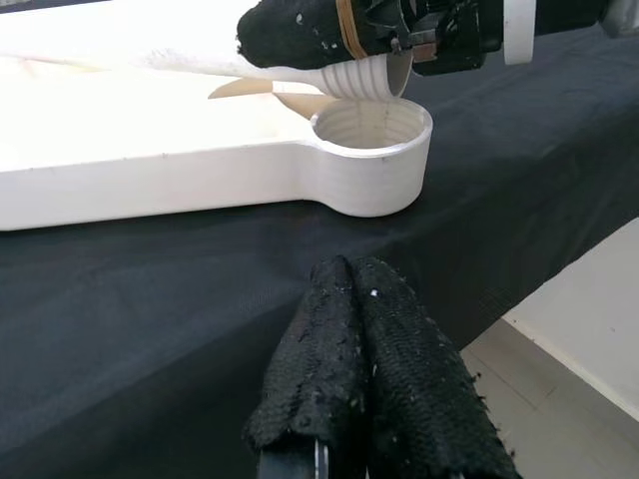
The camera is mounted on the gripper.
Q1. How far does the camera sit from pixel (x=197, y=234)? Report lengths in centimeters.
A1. Looks like 20.7 centimeters.

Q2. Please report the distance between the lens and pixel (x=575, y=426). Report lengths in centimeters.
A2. Maybe 79.5 centimeters.

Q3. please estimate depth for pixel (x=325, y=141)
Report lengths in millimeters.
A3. It's roughly 199 millimeters from the lens.

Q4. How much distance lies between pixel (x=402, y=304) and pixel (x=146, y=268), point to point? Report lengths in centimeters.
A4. It's about 15.5 centimeters.

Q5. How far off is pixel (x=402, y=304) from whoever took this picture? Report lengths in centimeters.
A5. Roughly 7.4 centimeters from the viewpoint.

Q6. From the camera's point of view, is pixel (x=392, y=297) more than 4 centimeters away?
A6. Yes

